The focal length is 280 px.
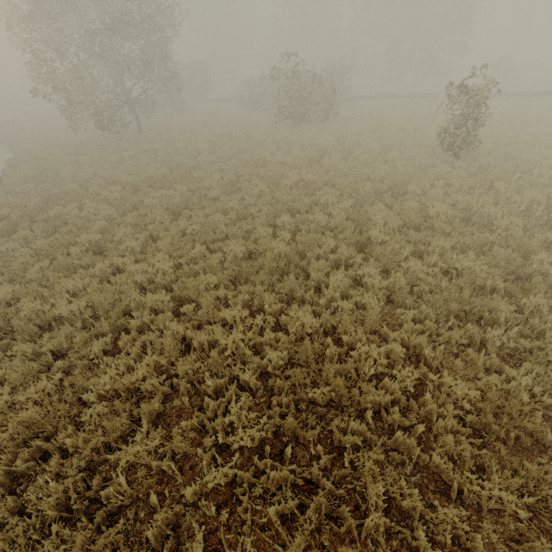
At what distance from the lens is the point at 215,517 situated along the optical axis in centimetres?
344

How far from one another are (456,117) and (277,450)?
525 inches

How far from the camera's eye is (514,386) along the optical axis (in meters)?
3.94

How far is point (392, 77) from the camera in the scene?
105ft

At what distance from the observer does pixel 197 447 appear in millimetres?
4098

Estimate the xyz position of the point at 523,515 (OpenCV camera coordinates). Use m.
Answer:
(2.50, 2.42, 2.79)

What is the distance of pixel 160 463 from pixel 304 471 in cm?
199

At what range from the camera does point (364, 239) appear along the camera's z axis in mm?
7219

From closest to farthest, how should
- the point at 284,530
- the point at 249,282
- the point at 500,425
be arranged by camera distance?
the point at 284,530, the point at 500,425, the point at 249,282

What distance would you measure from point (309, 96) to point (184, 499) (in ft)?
78.8

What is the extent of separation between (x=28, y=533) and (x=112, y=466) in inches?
39.0

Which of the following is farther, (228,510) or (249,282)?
(249,282)

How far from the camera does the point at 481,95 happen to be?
11000mm

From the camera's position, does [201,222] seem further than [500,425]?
Yes

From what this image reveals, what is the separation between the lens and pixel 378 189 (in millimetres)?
10164

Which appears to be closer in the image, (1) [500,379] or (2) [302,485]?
(2) [302,485]

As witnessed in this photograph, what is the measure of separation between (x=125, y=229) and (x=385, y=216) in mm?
8324

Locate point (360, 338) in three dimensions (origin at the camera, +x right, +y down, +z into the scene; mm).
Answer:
(1563, 1162, 5129)

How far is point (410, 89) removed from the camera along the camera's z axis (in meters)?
33.4

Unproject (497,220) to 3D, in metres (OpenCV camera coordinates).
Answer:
(5.92, -1.49, 7.39)

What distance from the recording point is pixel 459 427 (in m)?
3.75

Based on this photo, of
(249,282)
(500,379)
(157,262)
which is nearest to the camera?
(500,379)
